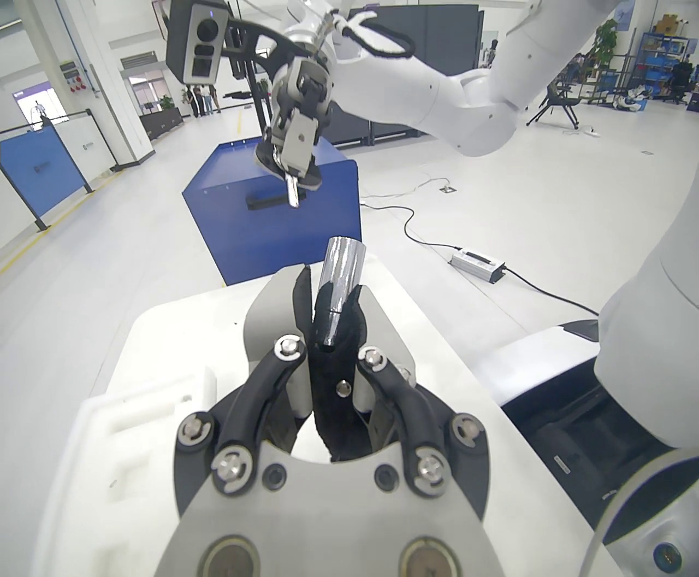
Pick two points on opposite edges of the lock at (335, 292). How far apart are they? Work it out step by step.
True span ≈ 5.2 cm
Endpoints: (324, 344), (349, 237)
Span in pixels = √((349 - 324)² + (344 - 237)²) = 110 px
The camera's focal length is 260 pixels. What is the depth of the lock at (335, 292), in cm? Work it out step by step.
Depth = focal length · true span / span in pixels = 260 · 5.2 / 110 = 12.3 cm
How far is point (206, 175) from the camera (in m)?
0.730
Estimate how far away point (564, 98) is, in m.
3.826
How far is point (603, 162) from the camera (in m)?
2.579
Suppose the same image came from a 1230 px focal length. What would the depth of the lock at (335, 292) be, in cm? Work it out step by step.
Depth = focal length · true span / span in pixels = 1230 · 5.2 / 110 = 58.1 cm
